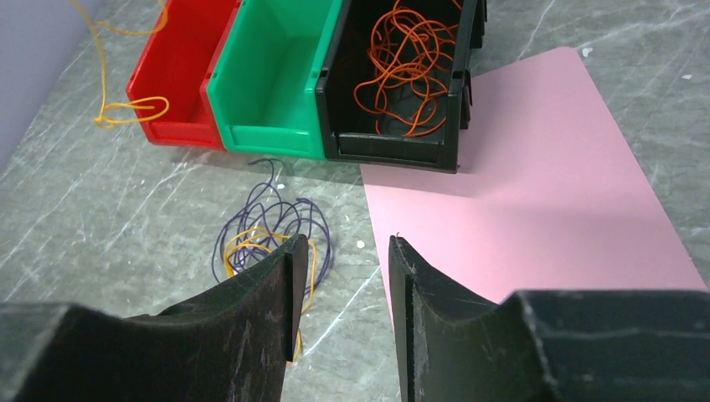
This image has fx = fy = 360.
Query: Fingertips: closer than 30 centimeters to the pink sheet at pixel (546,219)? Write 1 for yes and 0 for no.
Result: 1
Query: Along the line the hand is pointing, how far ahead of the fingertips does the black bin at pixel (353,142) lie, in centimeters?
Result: 16
